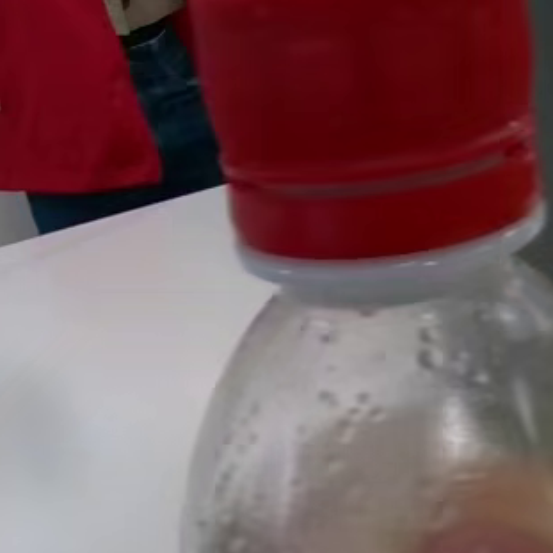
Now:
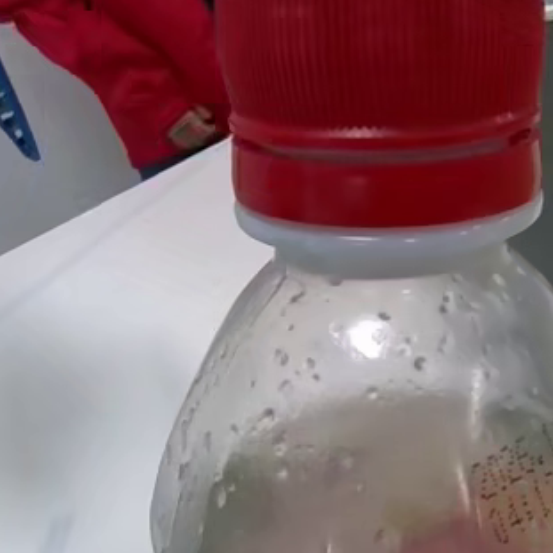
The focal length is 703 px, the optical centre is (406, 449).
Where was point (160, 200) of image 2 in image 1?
[77, 246]
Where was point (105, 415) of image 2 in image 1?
out of view
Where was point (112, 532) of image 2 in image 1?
out of view
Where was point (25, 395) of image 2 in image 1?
out of view
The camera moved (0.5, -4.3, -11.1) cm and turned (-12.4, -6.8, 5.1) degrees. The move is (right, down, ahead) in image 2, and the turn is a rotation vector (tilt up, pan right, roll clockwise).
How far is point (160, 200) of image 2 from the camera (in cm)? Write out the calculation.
Same point in image 1: (77, 246)
Lens distortion: small
Corrected for the turn = (77, 246) rotated by (12.4, 6.8, -5.1) degrees = (127, 112)
Parallax in y = 112 − 200 = -88 px
Pixels from centre = 112 − 449 = -337 px
Depth = (focal length × move down − pixels from centre × move ahead) / parallax = (703 × (-4.3) − (-337) × (-11.1)) / (-88) = (-3022.9 − 3740.7) / (-88) = -6763.6 / (-88) = 76.9 cm
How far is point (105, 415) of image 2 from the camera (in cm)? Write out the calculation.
Same point in image 1: out of view, so can't triangulate
Estimated depth ≈ 53.3 cm
